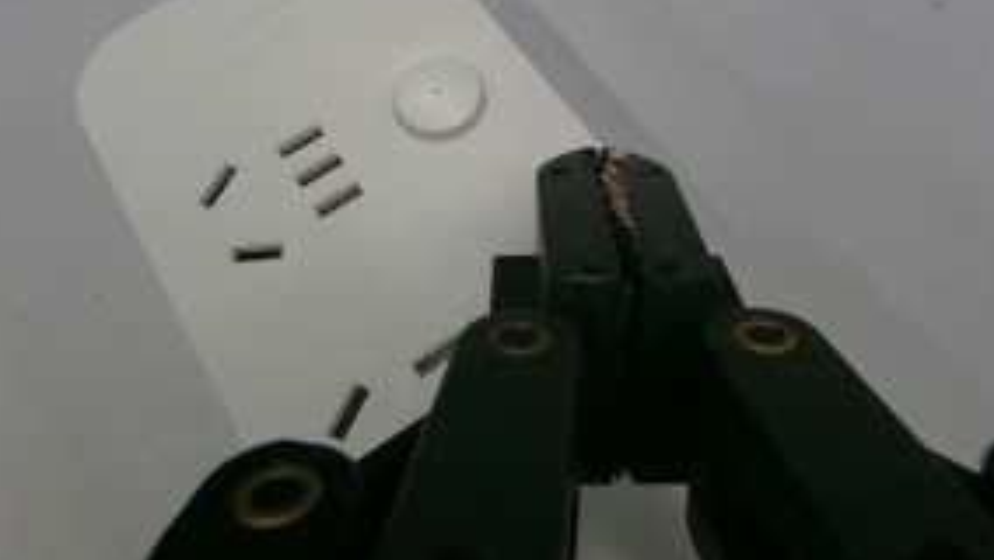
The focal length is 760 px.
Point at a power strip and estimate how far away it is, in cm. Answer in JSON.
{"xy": [327, 120], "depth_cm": 12.2}
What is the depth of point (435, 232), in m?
0.113
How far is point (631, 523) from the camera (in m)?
0.120
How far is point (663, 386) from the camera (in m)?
0.077
